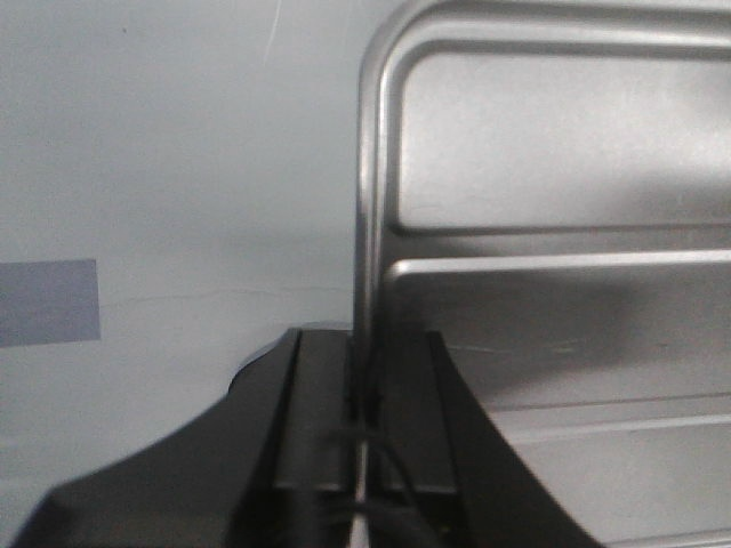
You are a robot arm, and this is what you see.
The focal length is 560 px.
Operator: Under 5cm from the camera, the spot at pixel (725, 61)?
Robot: no
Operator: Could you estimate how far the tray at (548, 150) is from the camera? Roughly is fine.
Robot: Relative to the camera, the tray at (548, 150) sits at a depth of 12cm.
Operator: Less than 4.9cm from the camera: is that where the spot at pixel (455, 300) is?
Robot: no
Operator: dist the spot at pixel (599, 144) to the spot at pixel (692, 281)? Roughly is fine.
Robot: The actual distance between the spot at pixel (599, 144) and the spot at pixel (692, 281) is close to 4cm.
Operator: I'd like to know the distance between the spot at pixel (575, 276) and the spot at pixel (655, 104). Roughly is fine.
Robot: In the real scene, the spot at pixel (575, 276) and the spot at pixel (655, 104) are separated by 4cm, point to point.
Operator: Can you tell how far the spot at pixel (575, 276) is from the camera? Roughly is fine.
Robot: The spot at pixel (575, 276) is at a depth of 12cm.
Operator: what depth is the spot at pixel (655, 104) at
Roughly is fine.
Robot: In camera coordinates, the spot at pixel (655, 104) has a depth of 12cm.
